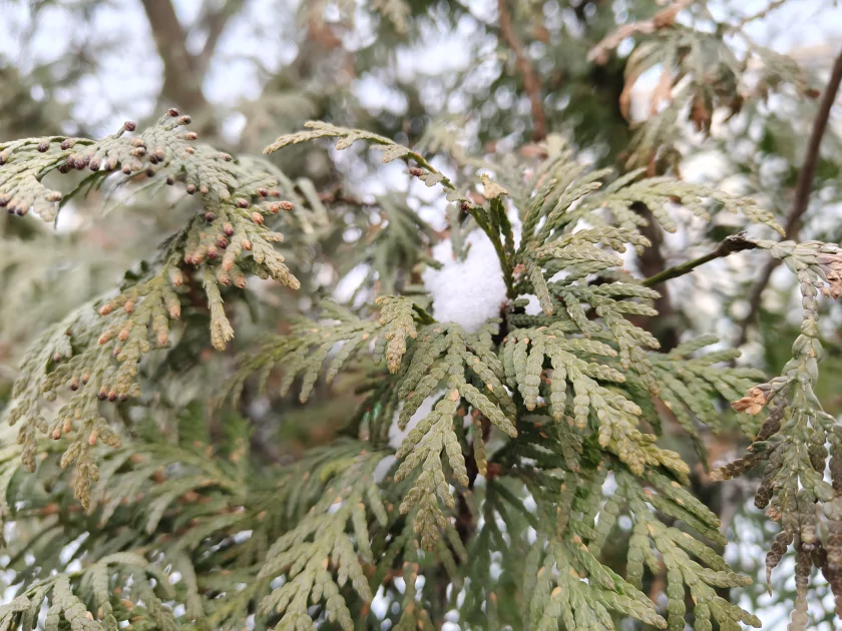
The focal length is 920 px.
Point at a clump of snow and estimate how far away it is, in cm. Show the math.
Pixel: (466, 283)
Endpoints: (462, 327), (471, 232)
Apparent span = sqrt((471 - 462)^2 + (327 - 232)^2) = 95 px
Physical span: about 2.3 cm
Depth = focal length * physical span / apparent span = 920 * 2.3 / 95 = 22.3 cm
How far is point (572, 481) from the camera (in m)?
0.20
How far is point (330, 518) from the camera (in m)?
0.21
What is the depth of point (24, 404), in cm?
20.1
